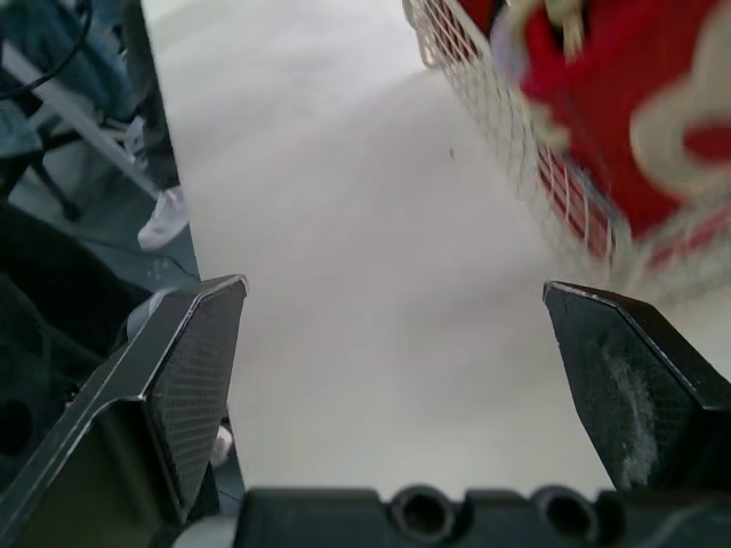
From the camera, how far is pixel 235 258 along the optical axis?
0.311 m

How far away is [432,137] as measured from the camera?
0.306m

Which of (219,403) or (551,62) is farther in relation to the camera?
(551,62)

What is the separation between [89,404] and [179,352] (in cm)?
1.3

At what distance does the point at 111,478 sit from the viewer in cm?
5.9

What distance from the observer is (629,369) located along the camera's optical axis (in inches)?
2.85

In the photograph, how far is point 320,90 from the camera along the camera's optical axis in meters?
0.365

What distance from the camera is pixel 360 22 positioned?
1.281 feet

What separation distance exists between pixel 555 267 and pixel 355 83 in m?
0.220

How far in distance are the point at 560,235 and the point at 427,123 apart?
0.126 metres

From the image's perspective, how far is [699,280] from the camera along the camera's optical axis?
0.666 ft

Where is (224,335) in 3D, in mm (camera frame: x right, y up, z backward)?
(-28, -12, -88)

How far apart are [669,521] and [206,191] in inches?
14.07

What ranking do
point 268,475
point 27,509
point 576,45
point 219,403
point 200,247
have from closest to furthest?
1. point 27,509
2. point 219,403
3. point 576,45
4. point 268,475
5. point 200,247

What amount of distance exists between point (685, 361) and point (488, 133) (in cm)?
25.2

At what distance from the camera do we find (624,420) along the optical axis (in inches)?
2.90

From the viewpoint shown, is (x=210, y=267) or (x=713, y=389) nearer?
(x=713, y=389)

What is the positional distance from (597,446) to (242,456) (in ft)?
0.695

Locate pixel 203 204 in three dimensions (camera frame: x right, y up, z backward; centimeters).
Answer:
(-12.8, 5.4, -34.7)

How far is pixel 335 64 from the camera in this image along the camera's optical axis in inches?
14.75

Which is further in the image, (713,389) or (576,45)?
(576,45)

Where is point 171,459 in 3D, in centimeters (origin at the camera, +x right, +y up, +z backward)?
(-2.8, -2.7, -6.4)

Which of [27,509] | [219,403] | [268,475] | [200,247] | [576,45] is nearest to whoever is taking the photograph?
[27,509]
